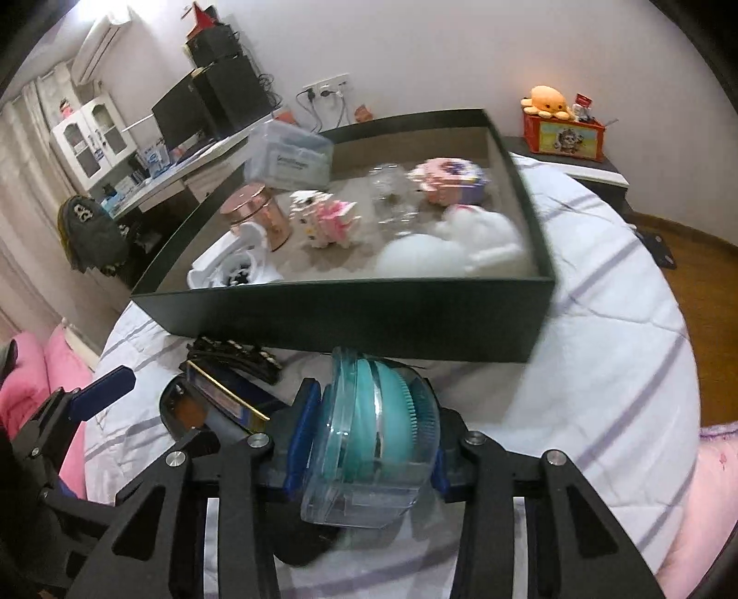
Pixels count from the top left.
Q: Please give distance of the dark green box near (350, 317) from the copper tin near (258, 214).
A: About 144 mm.
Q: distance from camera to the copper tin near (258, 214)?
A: About 207 mm.
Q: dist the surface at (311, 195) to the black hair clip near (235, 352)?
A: About 117 mm.
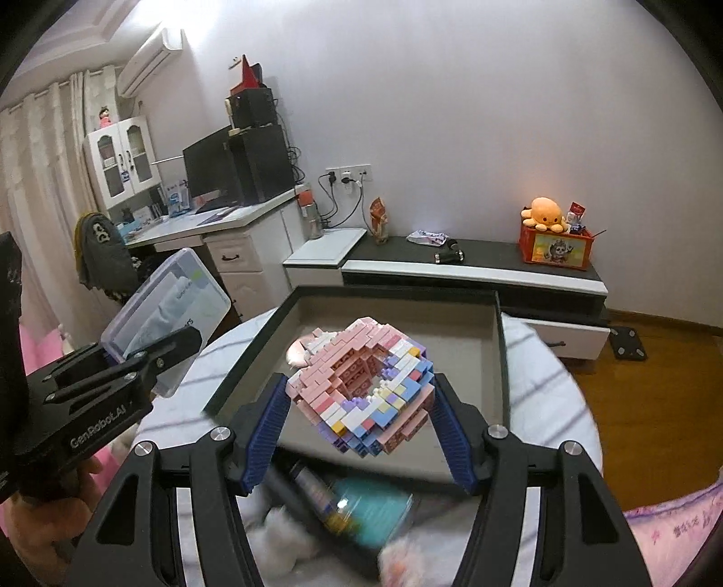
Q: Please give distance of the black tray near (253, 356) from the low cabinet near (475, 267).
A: About 984 mm.
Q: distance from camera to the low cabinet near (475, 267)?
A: About 1056 mm.
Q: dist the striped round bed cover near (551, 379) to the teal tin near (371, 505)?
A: About 236 mm.
